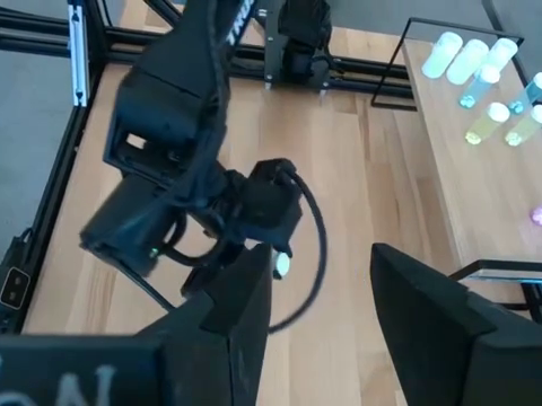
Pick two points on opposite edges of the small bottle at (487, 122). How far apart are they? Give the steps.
True size ~ 6.4 cm
Endpoints: (468, 142), (504, 106)
Size in pixels = sqrt((504 - 468)**2 + (142 - 106)**2) = 51 px
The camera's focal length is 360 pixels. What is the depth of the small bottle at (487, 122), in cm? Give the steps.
Depth = focal length * true size / size in pixels = 360 * 6.4 / 51 = 45.2 cm
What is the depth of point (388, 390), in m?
0.47
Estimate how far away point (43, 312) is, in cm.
45.2
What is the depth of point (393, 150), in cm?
67.4
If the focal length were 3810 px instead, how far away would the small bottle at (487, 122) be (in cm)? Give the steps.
Depth = focal length * true size / size in pixels = 3810 * 6.4 / 51 = 478.1 cm
